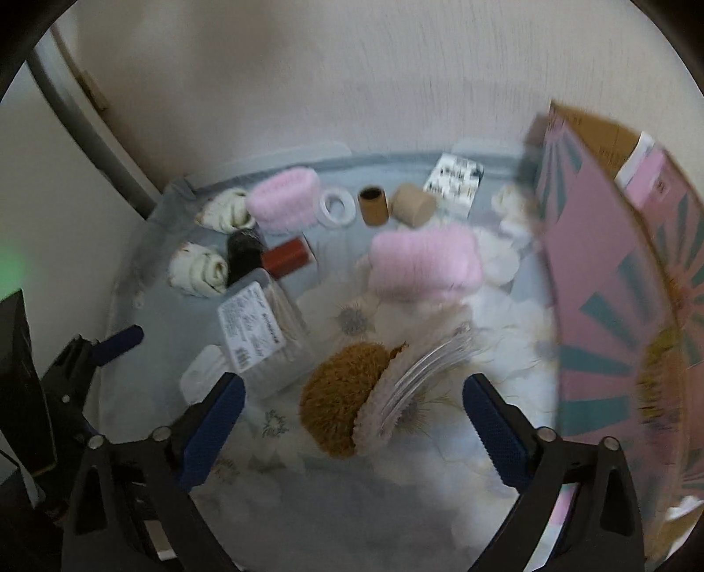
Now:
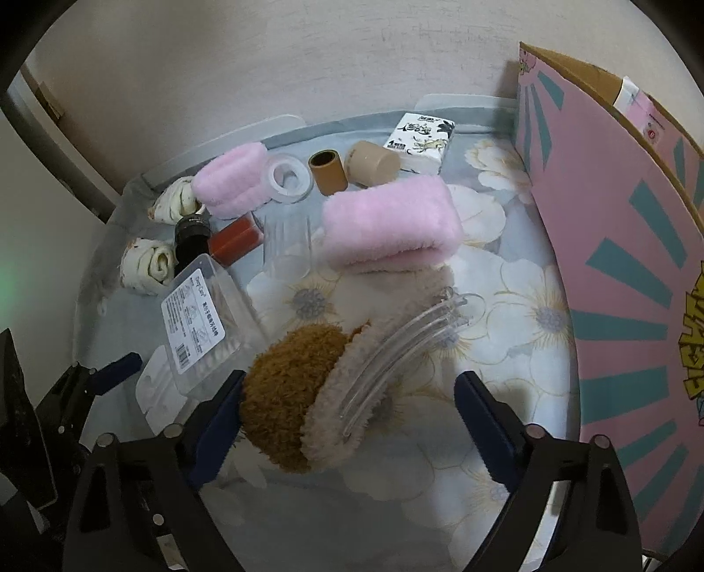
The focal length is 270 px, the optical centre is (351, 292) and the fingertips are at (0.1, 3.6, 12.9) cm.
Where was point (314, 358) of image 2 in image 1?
[366, 370]
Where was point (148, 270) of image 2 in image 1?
[203, 276]
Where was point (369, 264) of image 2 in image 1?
[408, 296]
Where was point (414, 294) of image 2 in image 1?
[441, 323]
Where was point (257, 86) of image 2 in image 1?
[308, 111]
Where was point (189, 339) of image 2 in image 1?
[248, 343]
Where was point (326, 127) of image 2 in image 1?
[370, 159]
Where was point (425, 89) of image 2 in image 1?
[462, 133]
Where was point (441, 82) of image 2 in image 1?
[476, 128]
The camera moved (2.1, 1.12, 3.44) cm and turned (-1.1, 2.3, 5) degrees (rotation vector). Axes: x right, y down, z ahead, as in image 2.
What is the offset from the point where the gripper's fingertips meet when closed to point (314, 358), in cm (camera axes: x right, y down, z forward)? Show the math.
Same point in image 1: (366, 370)
Lens distortion: small
Without the rotation = (366, 370) rotated by (1.1, -2.3, -5) degrees = (362, 363)
Parallax in x = 362 - 314 = 48 px
Pixels from centre = 362 - 351 = 11 px
Depth = (focal length × move right - pixels from centre × move ahead) / parallax = (270 × 2.1 - 11 × 3.44) / 48 = (567 - 37.84) / 48 = 529.16 / 48 = 11.0 cm
Right of the camera = (x - centre x) × depth / focal length = (314 - 351) × 11.0 / 270 = -1.5 cm
Down from the camera = (y - centre y) × depth / focal length = (358 - 292) × 11.0 / 270 = 2.7 cm
From the fingertips = (right, down, depth) - fingertips = (-1.5, 2.7, 11.0) - (0.1, 3.6, 12.9) = (-1.6, -0.9, -1.9) cm
Between the fingers? maybe
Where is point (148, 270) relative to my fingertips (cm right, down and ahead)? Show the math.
Same point in image 1: (203, 276)
Lens distortion: too large to triangulate
Depth ≈ 17.1 cm
Right of the camera ≈ -16.2 cm
Down from the camera ≈ -1.7 cm
From the fingertips = (right, down, depth) - fingertips = (-16.2, -1.7, 17.1) - (0.1, 3.6, 12.9) = (-16.3, -5.3, 4.2) cm
Between the fingers? no
